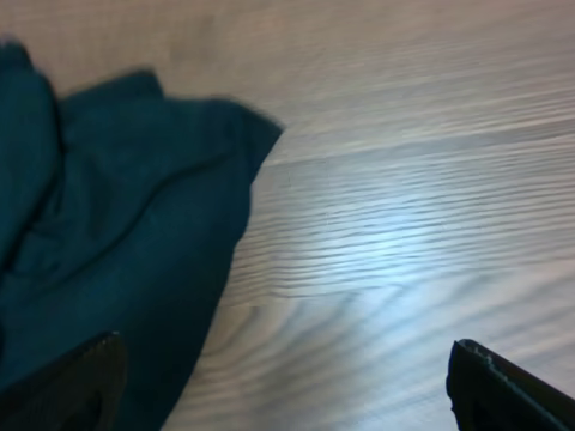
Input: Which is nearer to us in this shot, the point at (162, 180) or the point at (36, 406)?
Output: point at (36, 406)
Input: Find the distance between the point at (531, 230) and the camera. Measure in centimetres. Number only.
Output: 24.6
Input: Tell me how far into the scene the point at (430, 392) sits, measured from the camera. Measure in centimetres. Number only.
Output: 23.1
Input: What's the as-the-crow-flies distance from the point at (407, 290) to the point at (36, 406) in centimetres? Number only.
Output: 21.4
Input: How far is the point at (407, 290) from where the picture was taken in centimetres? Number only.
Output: 24.2
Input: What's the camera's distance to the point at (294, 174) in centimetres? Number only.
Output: 25.9
